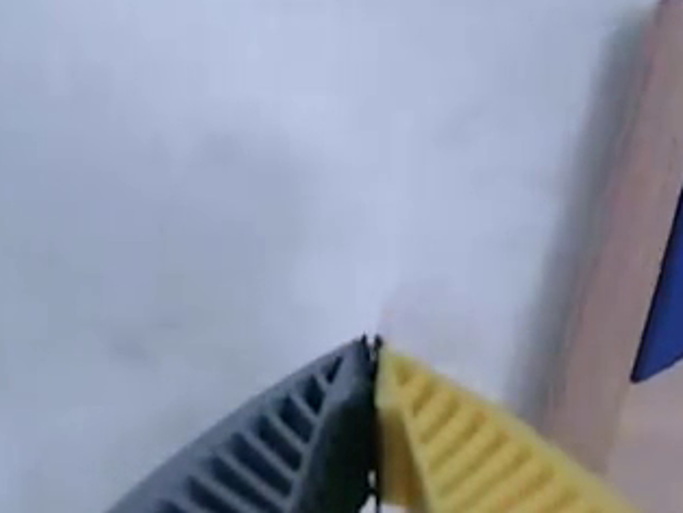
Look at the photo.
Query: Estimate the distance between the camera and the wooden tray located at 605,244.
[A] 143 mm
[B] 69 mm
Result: A
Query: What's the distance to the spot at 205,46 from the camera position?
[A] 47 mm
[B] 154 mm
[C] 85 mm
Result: B
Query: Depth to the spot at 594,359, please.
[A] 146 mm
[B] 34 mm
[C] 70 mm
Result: A
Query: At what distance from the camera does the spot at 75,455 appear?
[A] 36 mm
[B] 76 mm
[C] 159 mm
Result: C
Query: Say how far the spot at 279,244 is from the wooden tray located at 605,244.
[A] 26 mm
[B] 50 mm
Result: B
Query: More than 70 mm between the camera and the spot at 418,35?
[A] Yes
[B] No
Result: A
